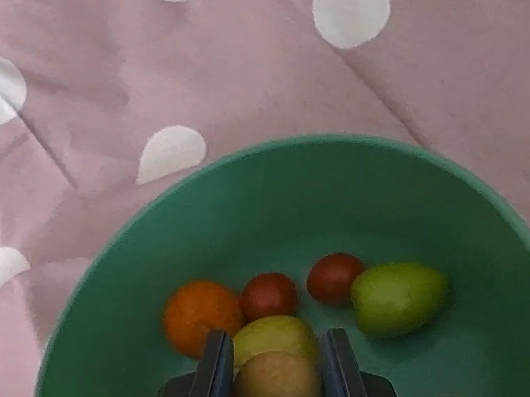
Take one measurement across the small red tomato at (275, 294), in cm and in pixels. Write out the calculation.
Actual size ~ 2.9 cm
Edge pixels: (239, 300), (297, 291)
Size in the image = sqrt((297 - 239)**2 + (300 - 291)**2) = 59 px
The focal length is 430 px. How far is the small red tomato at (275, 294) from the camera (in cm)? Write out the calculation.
Depth = focal length * actual size / size in the image = 430 * 2.9 / 59 = 21.1 cm
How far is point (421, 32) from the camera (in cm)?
26.9
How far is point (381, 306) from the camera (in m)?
0.17
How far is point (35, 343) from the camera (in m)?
0.24
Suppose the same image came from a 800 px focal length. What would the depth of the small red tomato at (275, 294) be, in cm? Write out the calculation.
Depth = focal length * actual size / size in the image = 800 * 2.9 / 59 = 39.3 cm
